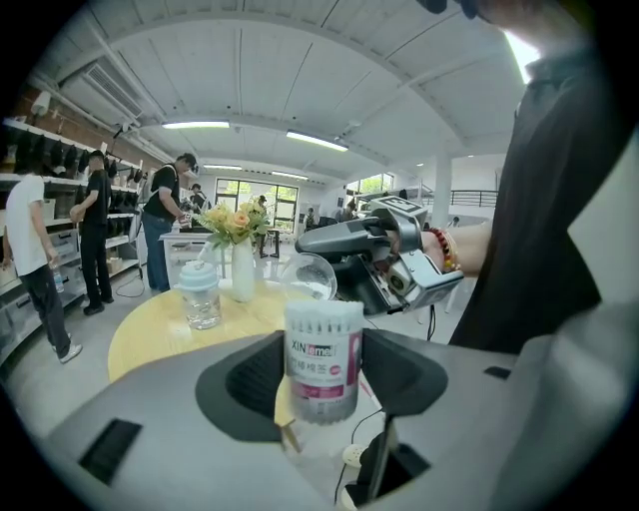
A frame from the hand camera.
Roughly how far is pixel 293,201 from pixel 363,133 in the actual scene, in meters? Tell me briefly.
Around 3.36 meters.

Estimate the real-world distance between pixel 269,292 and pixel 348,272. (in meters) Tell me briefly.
I'd say 0.42 meters.

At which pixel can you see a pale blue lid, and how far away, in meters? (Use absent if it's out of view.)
199,275, 0.27 meters

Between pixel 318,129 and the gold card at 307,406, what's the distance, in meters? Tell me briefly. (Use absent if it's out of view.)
absent

